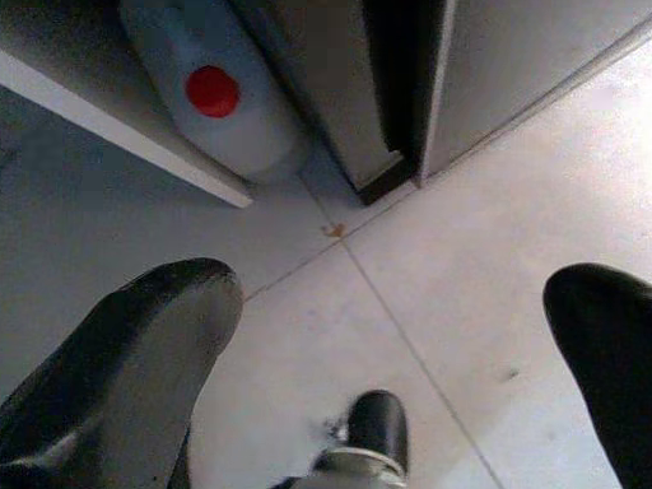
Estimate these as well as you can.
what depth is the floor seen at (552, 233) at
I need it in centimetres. 61.3
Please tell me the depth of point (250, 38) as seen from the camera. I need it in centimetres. 47.6
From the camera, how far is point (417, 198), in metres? 0.644
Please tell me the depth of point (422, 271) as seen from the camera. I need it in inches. 25.1
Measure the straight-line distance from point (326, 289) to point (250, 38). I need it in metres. 0.316
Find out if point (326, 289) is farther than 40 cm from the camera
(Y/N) Y.
